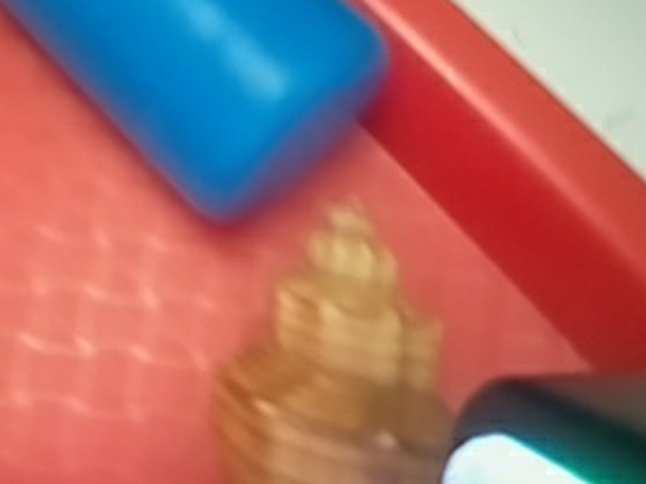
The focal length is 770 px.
> Tell me the distance from the camera to the point at (267, 239). Report lengths in cm. Just the number.
12.0
> distance camera the shell at (339, 422)
Report lengths in cm. Just the number.
8.9
> Ranking the point at (334, 420) and the point at (413, 193) by distance from the camera, which comes out farther?
point at (413, 193)
> What's the depth to the point at (89, 431)? Report lengths in cm. Just the number.
10.9
> How far off is the point at (123, 253) from whoever took this picture? Report lengths in cm. Just the number.
11.6
